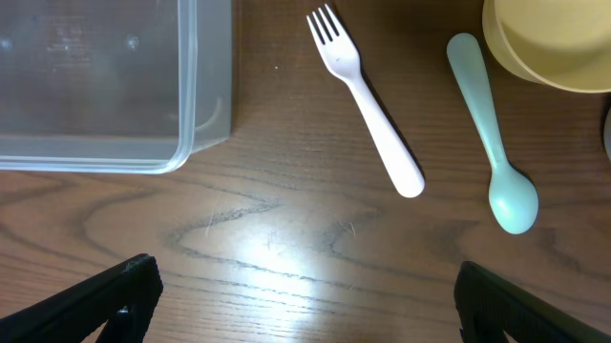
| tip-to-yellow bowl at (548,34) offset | Right by 17 centimeters / up by 7 centimeters / forward by 17 centimeters |
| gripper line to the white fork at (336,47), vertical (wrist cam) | Up by 6 centimeters |
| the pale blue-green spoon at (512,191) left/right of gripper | Right |
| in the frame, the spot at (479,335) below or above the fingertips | Below |
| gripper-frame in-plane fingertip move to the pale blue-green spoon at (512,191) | Right by 16 centimeters / down by 4 centimeters |
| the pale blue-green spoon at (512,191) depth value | 23 centimeters |
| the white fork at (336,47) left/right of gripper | Right |
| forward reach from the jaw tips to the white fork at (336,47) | 18 centimeters |
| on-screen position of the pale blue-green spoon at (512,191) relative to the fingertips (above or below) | Above |
